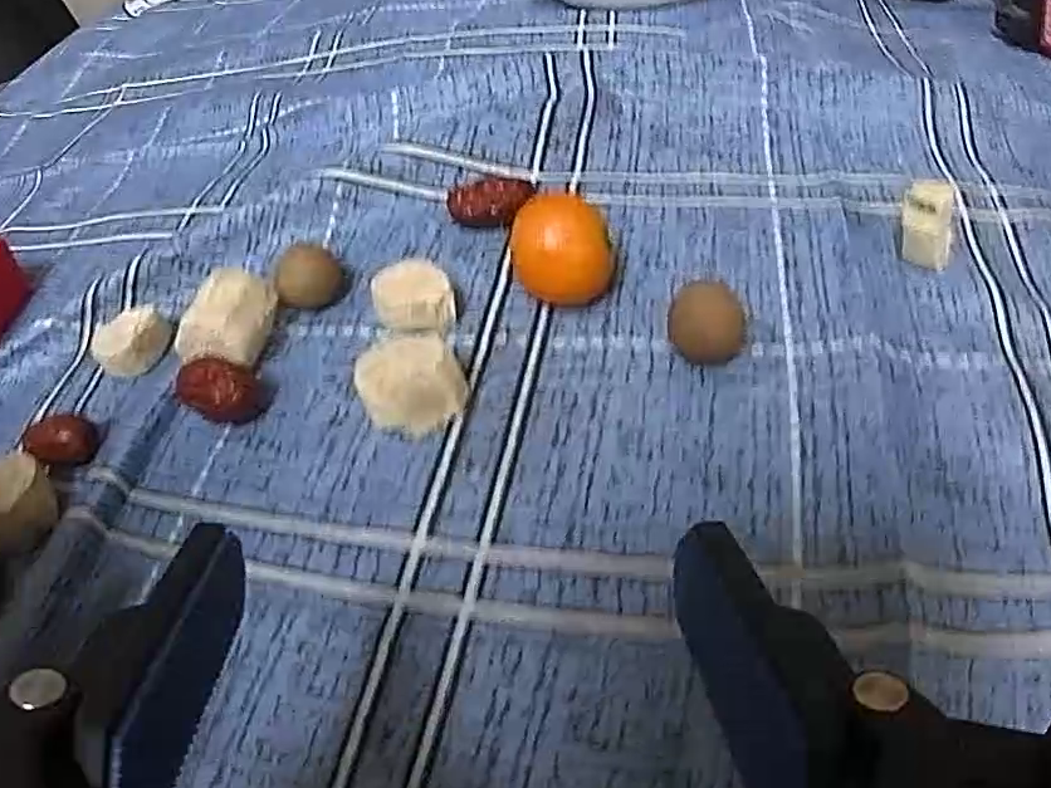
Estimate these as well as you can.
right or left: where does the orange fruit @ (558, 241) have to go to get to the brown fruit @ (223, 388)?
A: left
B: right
A: left
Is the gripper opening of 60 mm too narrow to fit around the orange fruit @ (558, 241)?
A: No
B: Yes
A: No
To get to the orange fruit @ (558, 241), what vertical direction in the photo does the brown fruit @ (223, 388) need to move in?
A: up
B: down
A: up
